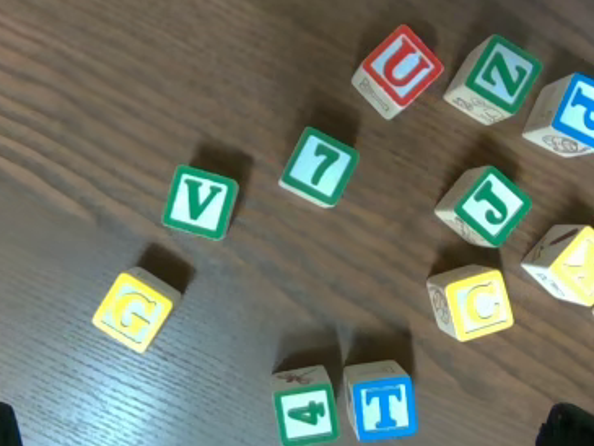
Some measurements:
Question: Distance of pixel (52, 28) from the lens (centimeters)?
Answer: about 27.9cm

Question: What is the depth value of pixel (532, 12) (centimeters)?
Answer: about 29.7cm

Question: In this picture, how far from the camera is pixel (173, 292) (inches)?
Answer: about 10.7in

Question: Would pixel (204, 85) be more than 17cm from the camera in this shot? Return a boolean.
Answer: true

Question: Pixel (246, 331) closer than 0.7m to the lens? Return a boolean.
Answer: true

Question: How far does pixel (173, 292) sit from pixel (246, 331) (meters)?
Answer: about 0.046m

